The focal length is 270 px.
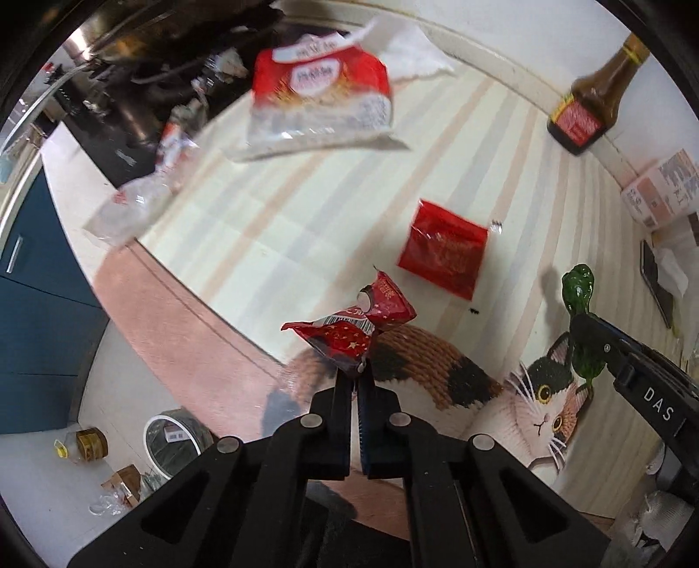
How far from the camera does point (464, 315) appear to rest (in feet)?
0.76

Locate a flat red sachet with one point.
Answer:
[444, 247]

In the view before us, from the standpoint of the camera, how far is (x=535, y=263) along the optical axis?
0.25 meters

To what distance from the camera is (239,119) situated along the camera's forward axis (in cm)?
27.4

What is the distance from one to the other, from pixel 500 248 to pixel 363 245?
0.15 metres

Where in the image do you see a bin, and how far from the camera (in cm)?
[173, 441], 73.6 cm

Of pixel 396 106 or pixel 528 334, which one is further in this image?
pixel 396 106

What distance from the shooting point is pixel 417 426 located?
7.8 cm

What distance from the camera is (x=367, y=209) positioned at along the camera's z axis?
0.26 m

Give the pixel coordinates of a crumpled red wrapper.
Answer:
(350, 332)

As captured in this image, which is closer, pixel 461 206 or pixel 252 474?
pixel 252 474

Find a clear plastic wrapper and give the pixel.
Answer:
[131, 206]

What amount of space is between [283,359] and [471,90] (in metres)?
0.48

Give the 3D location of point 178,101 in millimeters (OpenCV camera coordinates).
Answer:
(-261, -288, 250)

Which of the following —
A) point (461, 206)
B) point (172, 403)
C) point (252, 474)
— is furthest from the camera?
point (172, 403)

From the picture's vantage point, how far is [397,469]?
6.8 cm

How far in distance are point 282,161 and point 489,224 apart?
0.789 feet

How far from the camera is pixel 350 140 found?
0.902 feet

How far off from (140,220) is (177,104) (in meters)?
0.20

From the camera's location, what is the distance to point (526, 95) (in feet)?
1.04

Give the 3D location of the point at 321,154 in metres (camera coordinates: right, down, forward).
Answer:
(-0.038, -0.162, 0.274)
